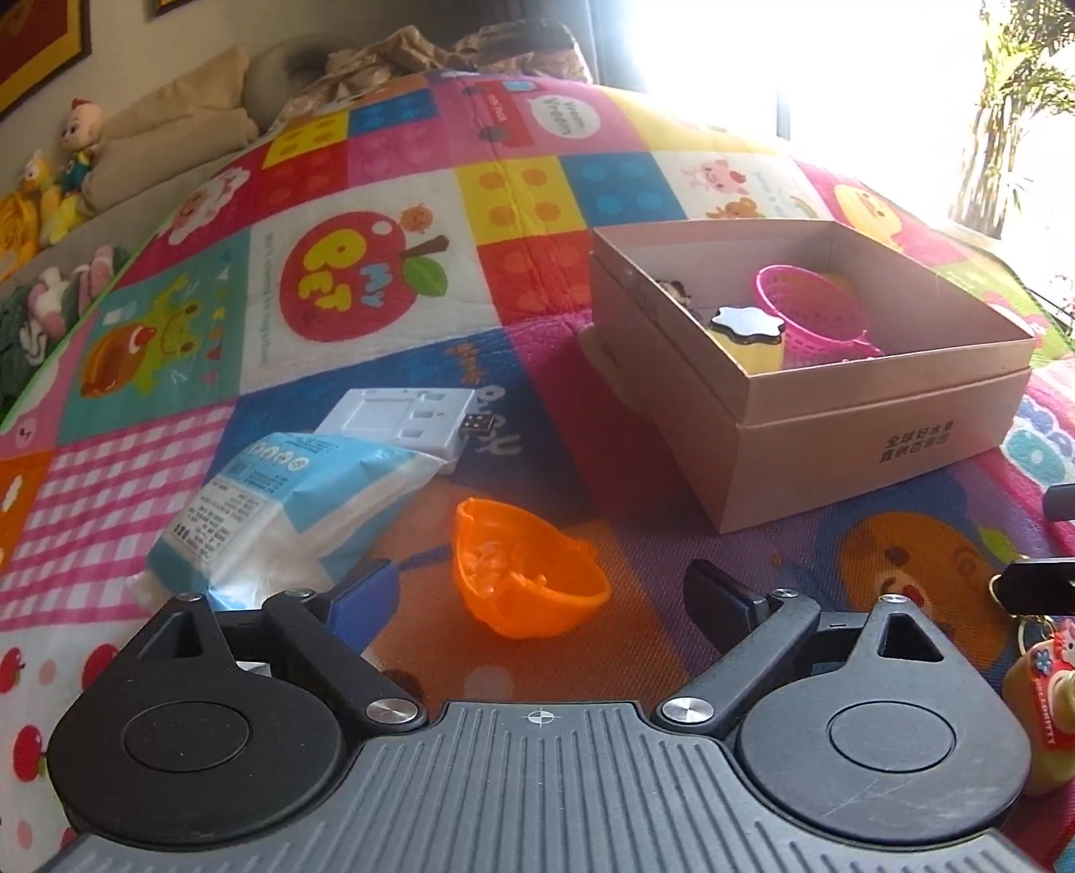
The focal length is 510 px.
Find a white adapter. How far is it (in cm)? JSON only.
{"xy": [409, 420], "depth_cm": 23.5}
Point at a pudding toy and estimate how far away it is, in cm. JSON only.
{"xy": [748, 328], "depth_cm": 22.1}
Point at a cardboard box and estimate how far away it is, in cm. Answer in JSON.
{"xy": [874, 430], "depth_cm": 16.6}
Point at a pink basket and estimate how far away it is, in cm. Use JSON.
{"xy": [807, 309], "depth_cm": 27.2}
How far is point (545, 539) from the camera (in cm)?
14.1
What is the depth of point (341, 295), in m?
0.359
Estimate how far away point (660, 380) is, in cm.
22.1
